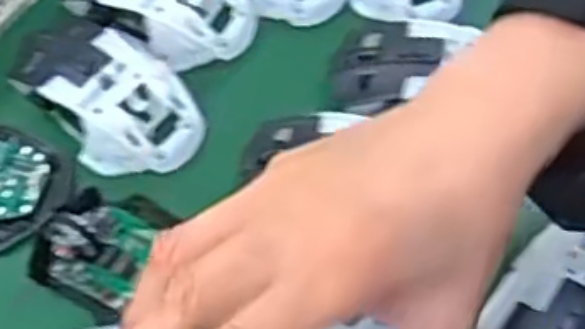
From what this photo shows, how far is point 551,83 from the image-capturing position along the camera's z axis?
0.31 m

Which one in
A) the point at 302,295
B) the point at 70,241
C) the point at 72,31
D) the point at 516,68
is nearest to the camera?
the point at 302,295

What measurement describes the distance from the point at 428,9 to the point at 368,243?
11.76 inches

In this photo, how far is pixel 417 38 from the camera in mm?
509

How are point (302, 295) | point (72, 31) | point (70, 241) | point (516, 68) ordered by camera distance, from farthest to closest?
point (72, 31) > point (70, 241) > point (516, 68) > point (302, 295)

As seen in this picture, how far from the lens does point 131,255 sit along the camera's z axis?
482 millimetres

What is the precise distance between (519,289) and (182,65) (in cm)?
22.7

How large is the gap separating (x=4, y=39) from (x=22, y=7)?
0.075 feet

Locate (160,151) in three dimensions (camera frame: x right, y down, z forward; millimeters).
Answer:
(-70, -7, 507)

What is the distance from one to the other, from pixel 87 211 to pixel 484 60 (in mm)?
249

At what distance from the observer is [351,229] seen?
276 mm

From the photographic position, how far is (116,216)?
49.2cm

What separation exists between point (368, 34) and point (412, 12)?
3.0 cm

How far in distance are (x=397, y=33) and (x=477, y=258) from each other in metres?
0.25

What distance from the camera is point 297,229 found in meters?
0.28

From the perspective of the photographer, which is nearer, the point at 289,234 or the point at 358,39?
the point at 289,234

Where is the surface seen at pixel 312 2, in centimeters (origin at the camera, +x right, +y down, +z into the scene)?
(1.2, -9.4, 55.1)

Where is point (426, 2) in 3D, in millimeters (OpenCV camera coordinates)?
(78, -94, 548)

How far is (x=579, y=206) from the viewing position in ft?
1.18

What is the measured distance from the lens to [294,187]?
0.29 metres

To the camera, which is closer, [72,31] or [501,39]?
[501,39]

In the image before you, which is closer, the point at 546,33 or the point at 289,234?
the point at 289,234

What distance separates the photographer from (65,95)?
50.1cm
